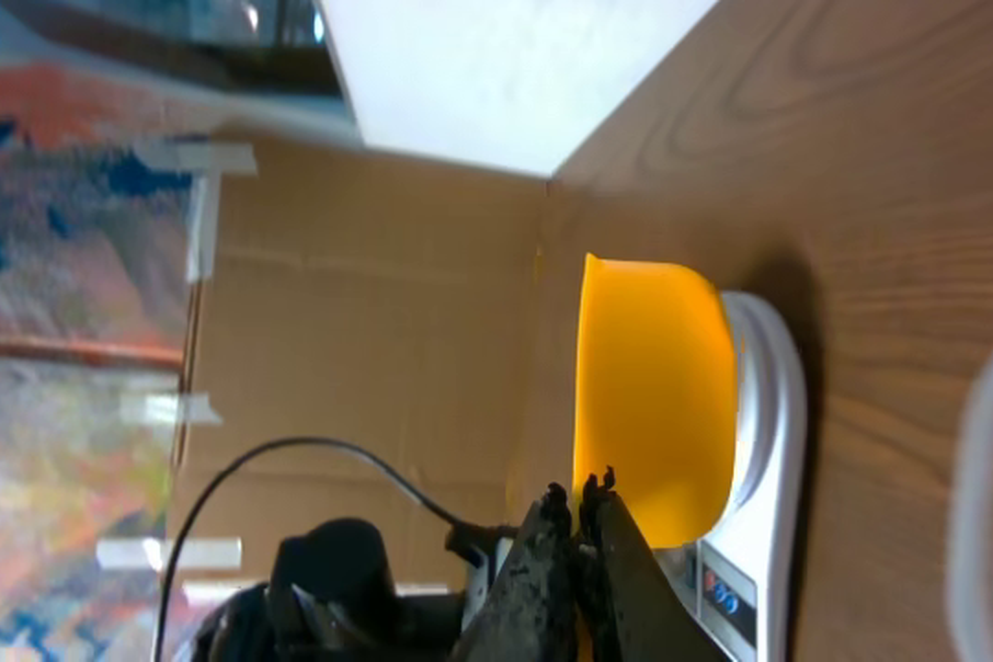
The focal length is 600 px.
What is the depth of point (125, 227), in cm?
102.5
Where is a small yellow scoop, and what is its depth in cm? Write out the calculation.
Pixel: (657, 355)
Endpoints: (577, 400), (736, 405)
Apparent span = √((736 − 577)² + (405 − 400)²) = 159 px
True span ≈ 3.2 cm
Depth = focal length × true span ÷ apparent span = 600 × 3.2 ÷ 159 = 12.1 cm
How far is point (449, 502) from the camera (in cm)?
115.0
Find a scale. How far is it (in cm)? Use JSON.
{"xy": [725, 570], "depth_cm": 36.1}
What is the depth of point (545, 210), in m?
1.161
